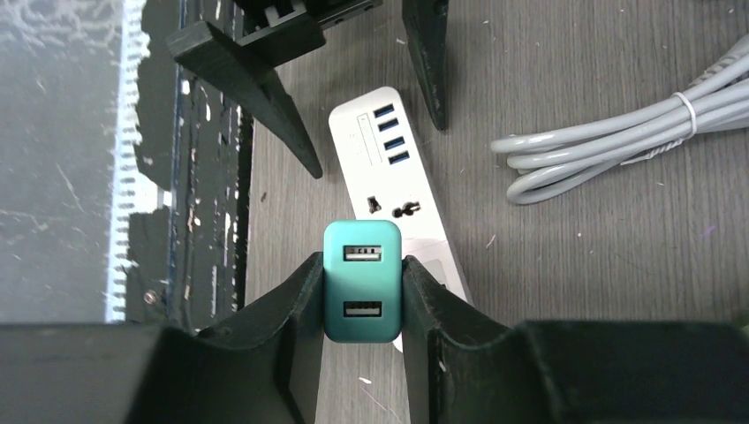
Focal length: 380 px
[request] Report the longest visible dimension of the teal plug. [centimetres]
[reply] 4.0 cm
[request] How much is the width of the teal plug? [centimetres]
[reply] 2.4 cm
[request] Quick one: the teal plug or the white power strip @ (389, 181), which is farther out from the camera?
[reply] the white power strip
